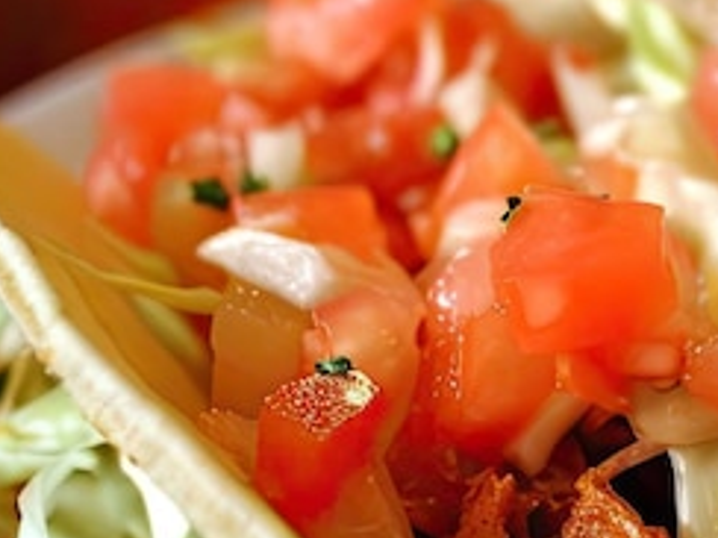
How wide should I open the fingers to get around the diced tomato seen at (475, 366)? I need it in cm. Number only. 1.2
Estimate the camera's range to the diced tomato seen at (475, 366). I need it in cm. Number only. 28.8
